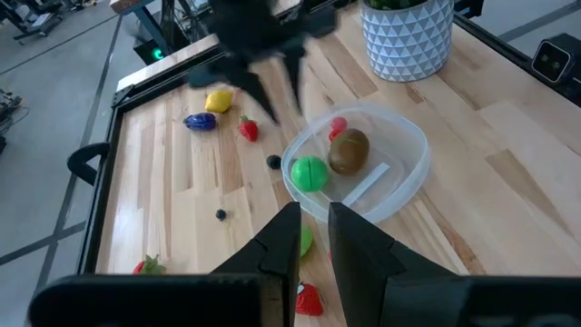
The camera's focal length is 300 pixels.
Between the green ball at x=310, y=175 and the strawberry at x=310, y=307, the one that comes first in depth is the strawberry.
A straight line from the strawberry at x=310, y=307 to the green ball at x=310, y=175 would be 15.2 cm long.
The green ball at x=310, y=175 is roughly 4.8 cm across.
